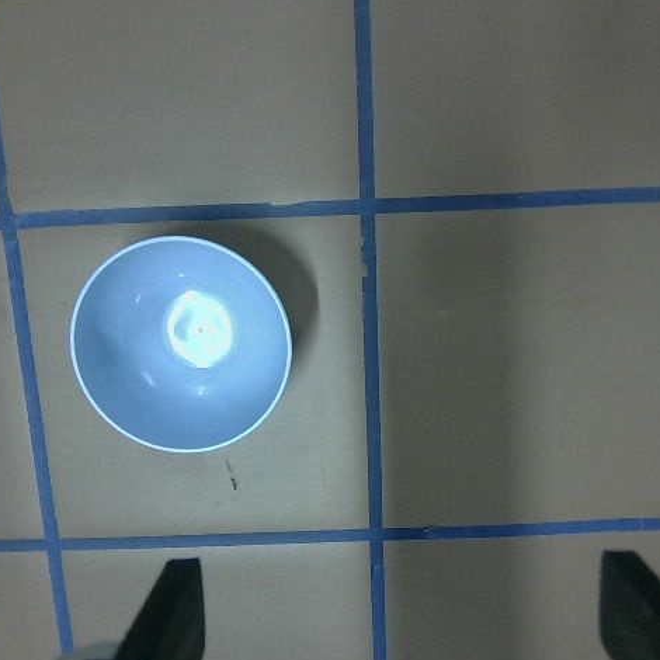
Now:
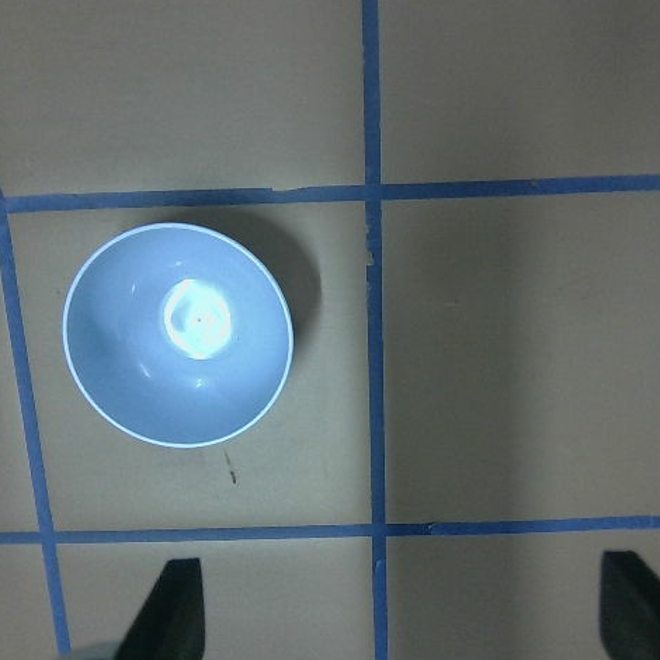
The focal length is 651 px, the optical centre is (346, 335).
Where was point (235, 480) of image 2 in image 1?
[235, 486]
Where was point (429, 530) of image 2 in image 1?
[425, 534]
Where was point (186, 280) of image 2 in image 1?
[188, 291]
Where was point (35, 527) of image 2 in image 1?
[41, 534]
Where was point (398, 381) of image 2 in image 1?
[393, 388]
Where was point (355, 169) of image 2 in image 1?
[350, 184]
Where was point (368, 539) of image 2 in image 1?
[366, 544]
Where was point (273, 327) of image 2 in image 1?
[272, 336]
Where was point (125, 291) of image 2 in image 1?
[130, 302]
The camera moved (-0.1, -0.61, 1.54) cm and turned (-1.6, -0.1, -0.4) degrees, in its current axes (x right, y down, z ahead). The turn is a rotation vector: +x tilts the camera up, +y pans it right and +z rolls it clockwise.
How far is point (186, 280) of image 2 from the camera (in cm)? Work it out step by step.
In image 1: (188, 291)
Lens distortion: small
Without the rotation = (188, 291) rotated by (1.6, 0.1, 0.4) degrees = (189, 272)
Disparity in y = 272 − 280 = -8 px, too small to triangulate
Estimated depth ≈ 41.5 cm
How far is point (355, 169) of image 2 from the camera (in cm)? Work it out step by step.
In image 1: (350, 184)
Lens distortion: small
Without the rotation = (350, 184) rotated by (1.6, 0.1, 0.4) degrees = (352, 165)
Disparity in y = 165 − 169 = -4 px, too small to triangulate
Estimated depth ≈ 40.8 cm
